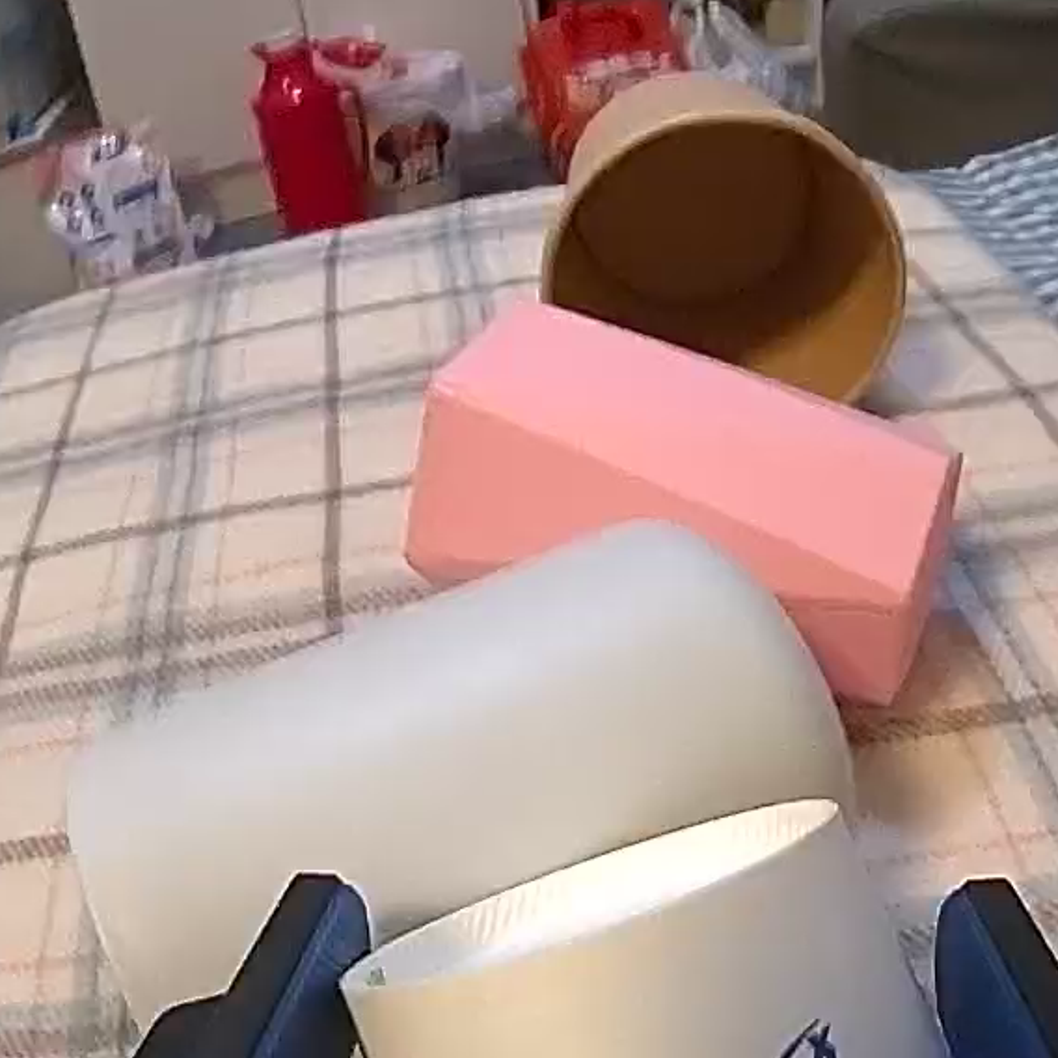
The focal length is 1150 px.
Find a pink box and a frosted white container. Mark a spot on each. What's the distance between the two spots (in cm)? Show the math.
Pink box: at (693, 492), depth ≈ 20.1 cm
Frosted white container: at (470, 753), depth ≈ 14.3 cm
Difference across the image ≈ 4.9 cm
Depth difference = 20.1 - 14.3 = 5.8 cm
Straight-line distance = sqrt(difference across the image^2 + depth difference^2) = sqrt(4.9^2 + 5.8^2) = 7.6 cm
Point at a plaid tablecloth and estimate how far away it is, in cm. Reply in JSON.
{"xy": [97, 529], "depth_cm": 29.9}
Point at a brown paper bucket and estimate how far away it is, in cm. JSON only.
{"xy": [731, 250], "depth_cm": 32.4}
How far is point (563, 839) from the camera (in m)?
0.140
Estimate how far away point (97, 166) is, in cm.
148.4
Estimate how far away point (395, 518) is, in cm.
28.8
